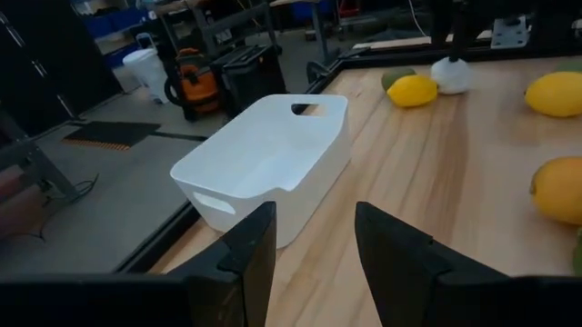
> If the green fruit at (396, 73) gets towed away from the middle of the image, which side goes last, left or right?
left
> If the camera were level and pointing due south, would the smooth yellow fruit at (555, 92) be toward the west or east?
west
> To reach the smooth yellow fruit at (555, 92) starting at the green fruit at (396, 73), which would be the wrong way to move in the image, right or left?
left
